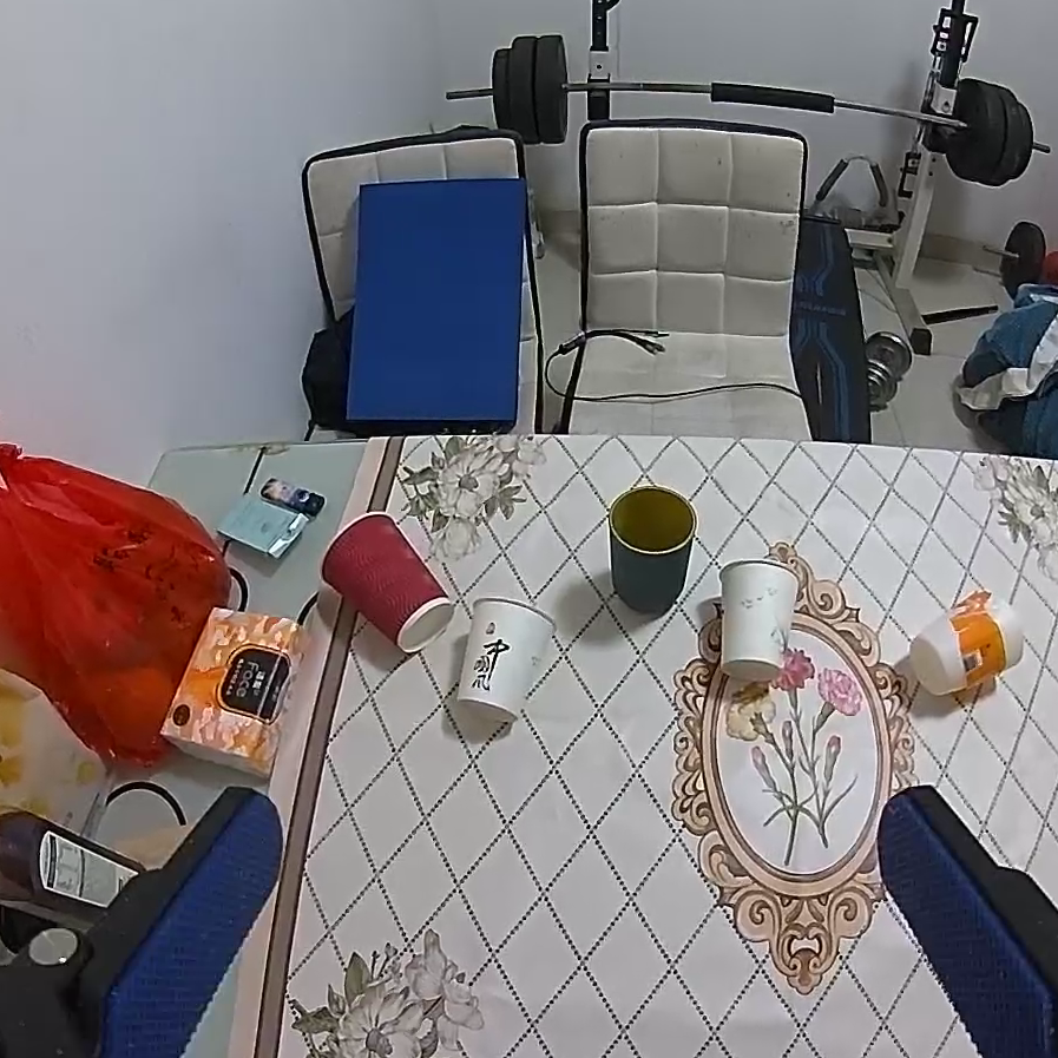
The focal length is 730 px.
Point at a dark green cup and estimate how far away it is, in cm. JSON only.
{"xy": [648, 525], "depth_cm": 62.6}
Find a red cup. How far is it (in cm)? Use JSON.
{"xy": [373, 567], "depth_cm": 61.2}
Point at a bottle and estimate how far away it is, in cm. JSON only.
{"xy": [32, 866], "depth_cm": 37.4}
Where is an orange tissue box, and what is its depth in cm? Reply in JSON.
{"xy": [229, 705], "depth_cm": 56.3}
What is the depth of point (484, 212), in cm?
110.3
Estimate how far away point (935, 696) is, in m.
0.598
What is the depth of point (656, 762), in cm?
58.2
